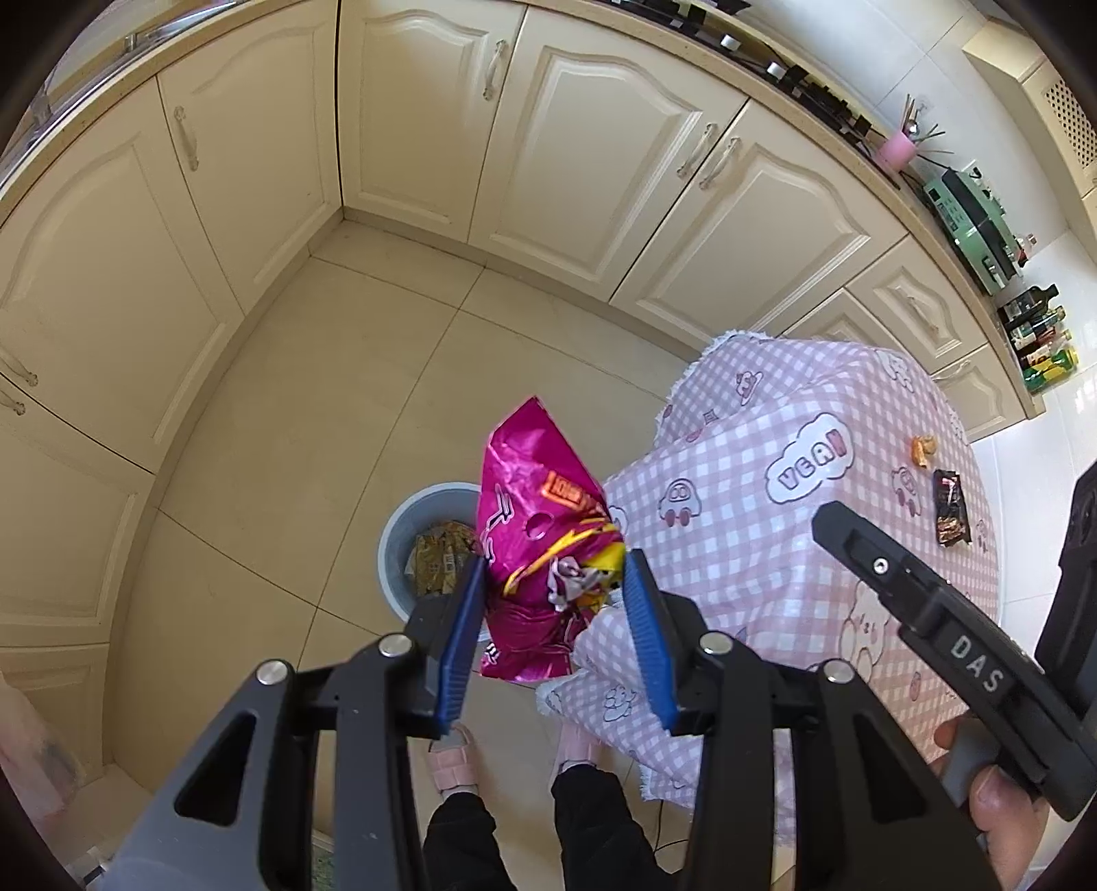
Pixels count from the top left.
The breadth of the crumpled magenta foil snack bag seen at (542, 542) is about 4.3 centimeters.
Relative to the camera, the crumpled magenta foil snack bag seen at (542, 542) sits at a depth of 11.1 centimeters.
